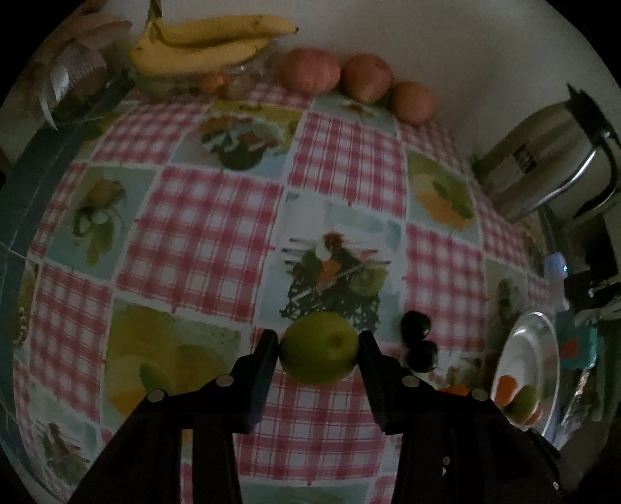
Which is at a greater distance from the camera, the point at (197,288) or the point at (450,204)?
point at (450,204)
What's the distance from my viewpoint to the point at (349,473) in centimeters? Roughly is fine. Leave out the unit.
15
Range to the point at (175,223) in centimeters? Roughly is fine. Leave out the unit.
17
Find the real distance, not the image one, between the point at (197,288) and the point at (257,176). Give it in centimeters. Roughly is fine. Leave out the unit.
11
